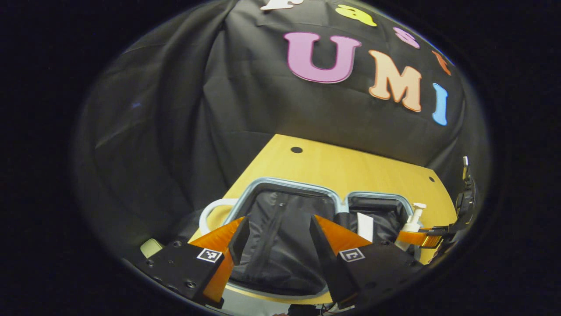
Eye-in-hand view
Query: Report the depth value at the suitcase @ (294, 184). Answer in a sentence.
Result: In camera coordinates, the suitcase @ (294, 184) has a depth of 0.343 metres.
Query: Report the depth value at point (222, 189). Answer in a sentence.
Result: In camera coordinates, point (222, 189) has a depth of 0.876 metres.
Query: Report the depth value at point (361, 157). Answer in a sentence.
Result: In camera coordinates, point (361, 157) has a depth of 0.599 metres.
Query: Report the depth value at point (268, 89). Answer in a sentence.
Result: In camera coordinates, point (268, 89) has a depth of 0.568 metres.
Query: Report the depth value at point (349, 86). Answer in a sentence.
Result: In camera coordinates, point (349, 86) has a depth of 0.465 metres.
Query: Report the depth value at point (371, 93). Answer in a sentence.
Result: In camera coordinates, point (371, 93) has a depth of 0.453 metres.
